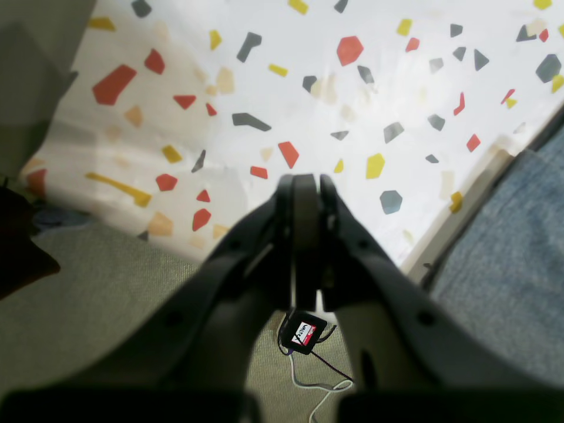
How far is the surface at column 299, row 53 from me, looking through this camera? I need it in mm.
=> 156 mm
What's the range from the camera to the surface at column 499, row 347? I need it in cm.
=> 21.0 cm
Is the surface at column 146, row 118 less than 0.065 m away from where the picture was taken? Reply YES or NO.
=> NO
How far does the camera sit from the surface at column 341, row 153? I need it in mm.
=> 171 mm
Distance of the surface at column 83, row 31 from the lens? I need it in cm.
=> 14.6 cm
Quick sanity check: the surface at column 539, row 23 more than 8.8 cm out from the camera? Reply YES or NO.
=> YES
